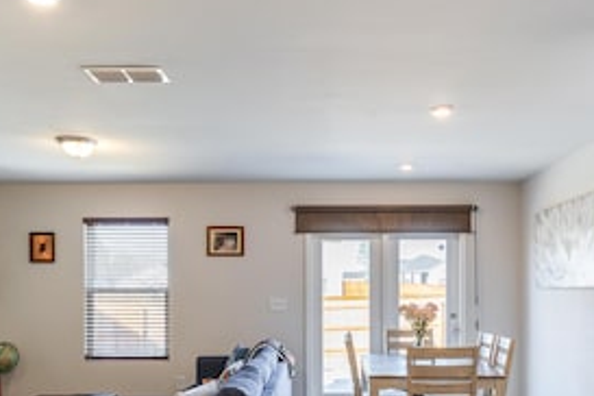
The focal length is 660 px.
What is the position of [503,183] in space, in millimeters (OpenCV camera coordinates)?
(2035, -115, 6557)

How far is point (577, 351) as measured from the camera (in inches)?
197

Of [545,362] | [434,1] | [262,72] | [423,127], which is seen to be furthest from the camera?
[545,362]

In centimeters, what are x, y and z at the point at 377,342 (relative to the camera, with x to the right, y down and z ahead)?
(81, 146, 649)

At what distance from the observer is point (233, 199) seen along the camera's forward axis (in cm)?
662

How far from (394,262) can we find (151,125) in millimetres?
3111

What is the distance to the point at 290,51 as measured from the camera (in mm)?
3057

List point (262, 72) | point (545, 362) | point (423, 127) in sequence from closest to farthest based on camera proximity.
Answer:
point (262, 72) → point (423, 127) → point (545, 362)

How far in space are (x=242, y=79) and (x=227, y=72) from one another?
0.12 meters

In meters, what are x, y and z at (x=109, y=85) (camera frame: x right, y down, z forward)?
(-0.97, -0.56, 3.56)

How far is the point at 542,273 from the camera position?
5774mm

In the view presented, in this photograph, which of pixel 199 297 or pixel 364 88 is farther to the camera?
pixel 199 297

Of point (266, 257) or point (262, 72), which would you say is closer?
point (262, 72)

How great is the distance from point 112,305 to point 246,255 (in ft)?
4.76

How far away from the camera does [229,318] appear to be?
6471 mm

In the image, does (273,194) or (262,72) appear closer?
(262,72)

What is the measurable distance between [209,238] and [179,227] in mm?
327

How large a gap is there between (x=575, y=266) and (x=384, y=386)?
74.7 inches

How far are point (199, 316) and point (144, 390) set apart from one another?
36.1 inches

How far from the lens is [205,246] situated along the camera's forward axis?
21.6 ft

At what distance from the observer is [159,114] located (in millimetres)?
4118

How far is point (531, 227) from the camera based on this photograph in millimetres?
6188

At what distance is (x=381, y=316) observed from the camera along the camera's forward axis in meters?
6.49
